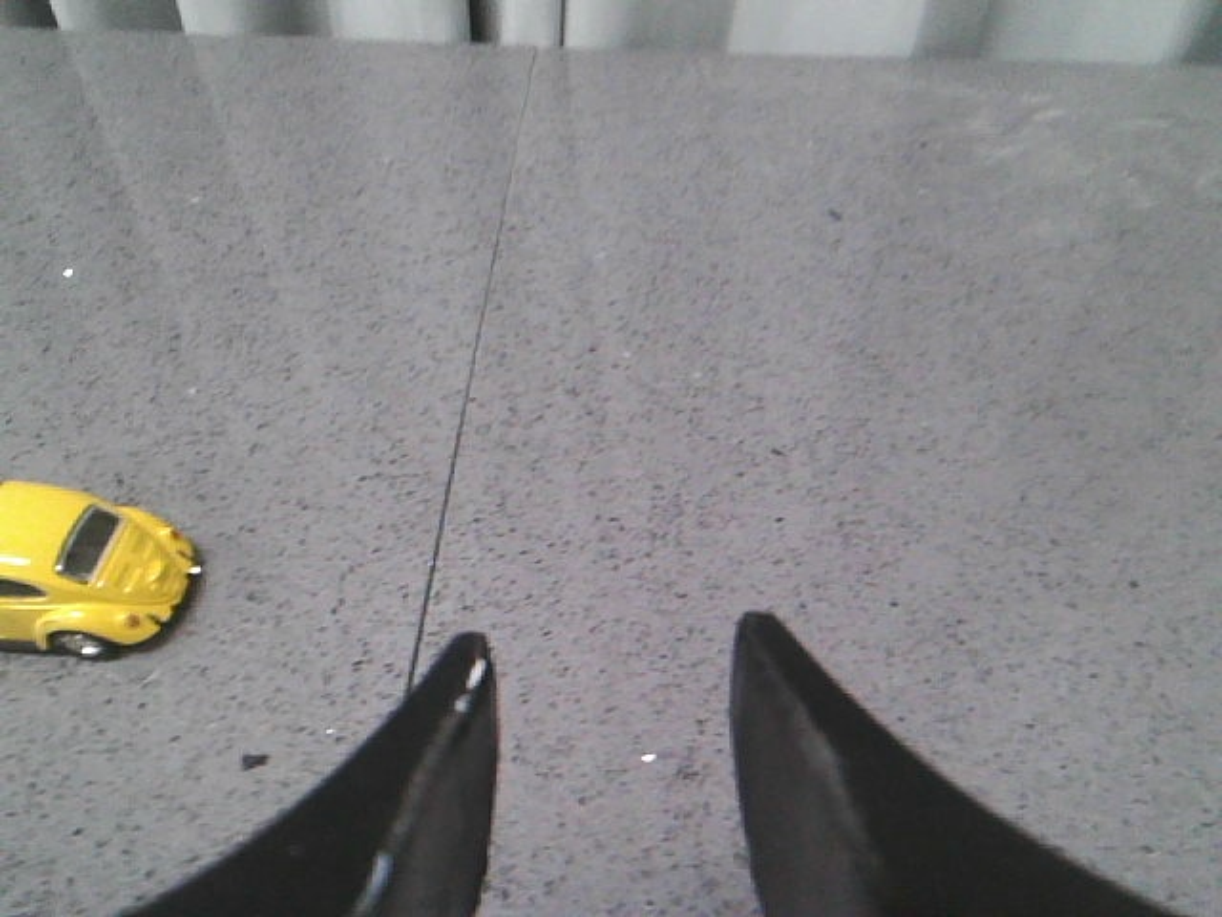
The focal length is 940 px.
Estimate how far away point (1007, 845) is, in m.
0.067
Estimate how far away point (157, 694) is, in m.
0.286
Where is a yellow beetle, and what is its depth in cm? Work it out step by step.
Position in the image: (96, 572)
Edge pixels: (81, 655), (103, 502)
Size in pixels = √((103 - 81)² + (655 - 502)²) = 155 px
Physical size ≈ 4.7 cm
Depth = focal length × physical size / size in pixels = 940 × 4.7 / 155 = 28.5 cm
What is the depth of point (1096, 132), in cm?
53.7
